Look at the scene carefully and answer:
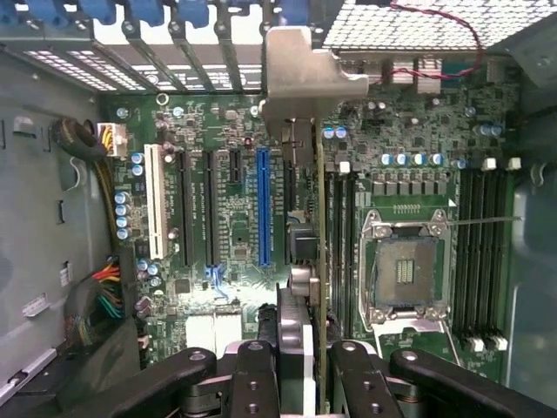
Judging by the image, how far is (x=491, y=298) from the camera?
284mm

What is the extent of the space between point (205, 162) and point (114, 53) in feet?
0.32

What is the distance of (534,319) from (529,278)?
0.03 m

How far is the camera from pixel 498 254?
0.926ft

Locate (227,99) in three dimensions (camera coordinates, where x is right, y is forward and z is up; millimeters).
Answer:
(-38, 262, 87)

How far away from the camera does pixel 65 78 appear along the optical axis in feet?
0.68

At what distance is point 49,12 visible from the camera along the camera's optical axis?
140mm

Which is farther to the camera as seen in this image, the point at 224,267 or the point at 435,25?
the point at 224,267

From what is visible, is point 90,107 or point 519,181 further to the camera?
point 519,181

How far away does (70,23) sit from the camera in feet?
0.48

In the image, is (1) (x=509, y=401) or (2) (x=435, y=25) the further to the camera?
(2) (x=435, y=25)

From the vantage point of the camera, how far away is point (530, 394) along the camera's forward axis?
26.9cm

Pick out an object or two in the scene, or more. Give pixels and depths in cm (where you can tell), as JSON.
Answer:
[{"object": "motherboard", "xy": [218, 218], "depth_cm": 27.0}, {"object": "gpu", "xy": [300, 246]}]

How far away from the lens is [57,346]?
19.8 centimetres

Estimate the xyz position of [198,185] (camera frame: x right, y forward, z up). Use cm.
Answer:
(-6.1, 26.6, 2.2)

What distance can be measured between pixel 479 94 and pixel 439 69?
58mm

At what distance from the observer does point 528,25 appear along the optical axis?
0.19 meters

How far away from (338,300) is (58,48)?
247 mm
